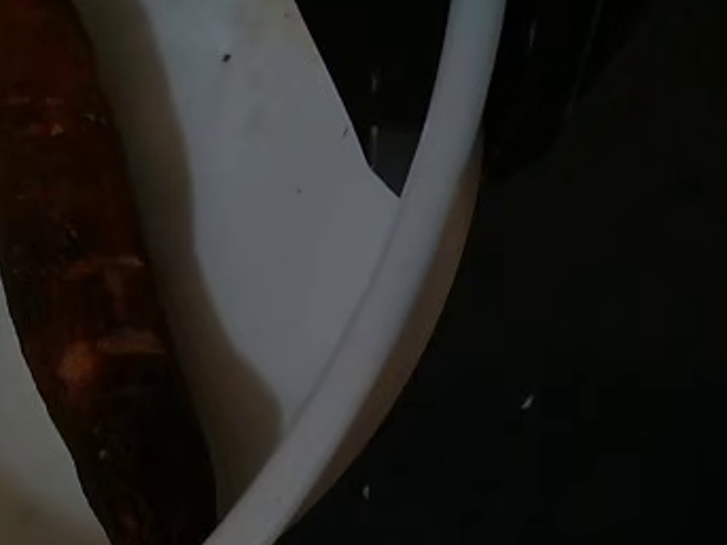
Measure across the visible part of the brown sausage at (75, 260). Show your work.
Real size ≈ 2.3 cm
Edges: (2, 282), (144, 240)
Size in pixels = √((144 − 2)² + (282 − 240)²) = 148 px
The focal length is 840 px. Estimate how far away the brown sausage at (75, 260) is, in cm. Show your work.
Distance = focal length × real size ÷ size in pixels = 840 × 2.3 ÷ 148 = 13.1 cm
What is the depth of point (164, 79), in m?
0.15
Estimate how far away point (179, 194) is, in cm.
14.2
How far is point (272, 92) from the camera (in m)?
0.13
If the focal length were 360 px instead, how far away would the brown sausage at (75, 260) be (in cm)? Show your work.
Distance = focal length × real size ÷ size in pixels = 360 × 2.3 ÷ 148 = 5.6 cm
